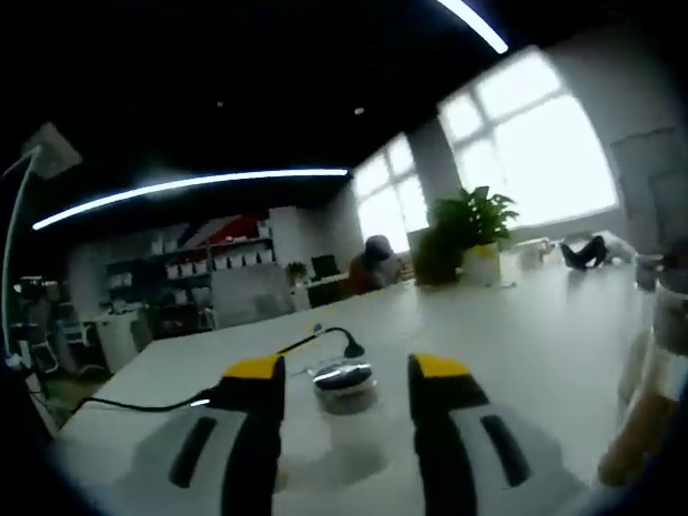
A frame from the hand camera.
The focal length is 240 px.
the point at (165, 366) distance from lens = 0.374 m.
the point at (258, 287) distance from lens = 1.219 m.
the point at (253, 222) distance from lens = 5.040 m.
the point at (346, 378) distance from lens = 0.137 m.
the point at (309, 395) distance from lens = 0.263 m.
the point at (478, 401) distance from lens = 0.060 m.
